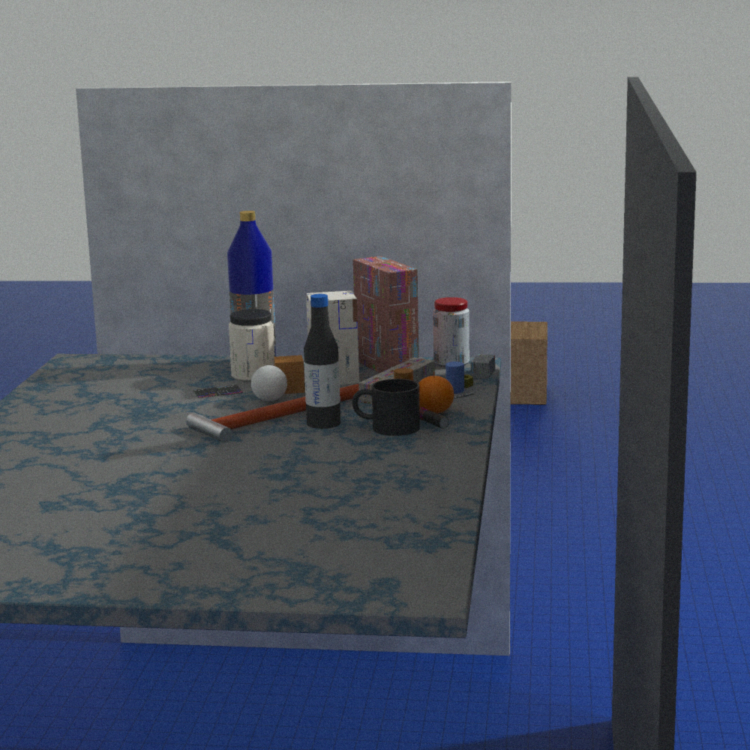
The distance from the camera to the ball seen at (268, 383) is 2.64 m.
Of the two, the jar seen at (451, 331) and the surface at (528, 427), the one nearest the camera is the jar seen at (451, 331).
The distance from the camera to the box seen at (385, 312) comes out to 2.77 m.
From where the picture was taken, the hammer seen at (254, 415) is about 2.54 m away.
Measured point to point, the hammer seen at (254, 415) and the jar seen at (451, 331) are 0.49 m apart.
